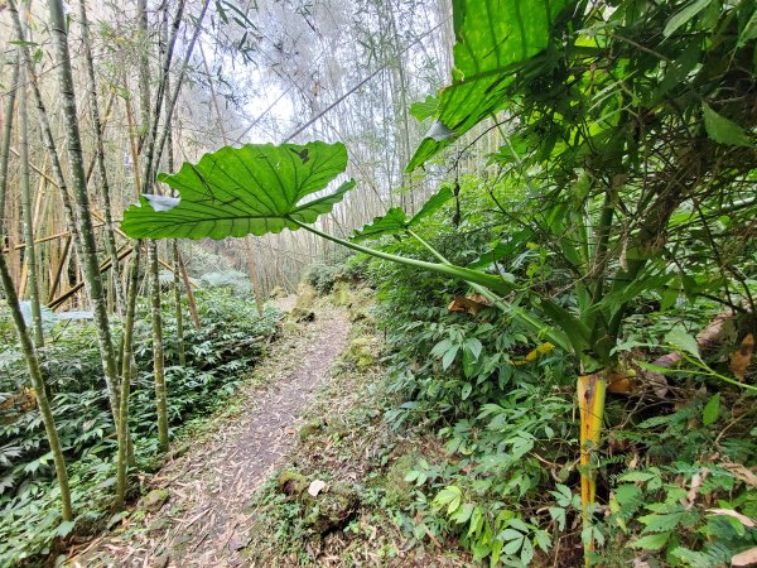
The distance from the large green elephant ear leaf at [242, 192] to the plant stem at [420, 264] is 57 cm.
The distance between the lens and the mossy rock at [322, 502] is 184 cm.
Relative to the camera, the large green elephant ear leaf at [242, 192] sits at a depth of 110 cm.
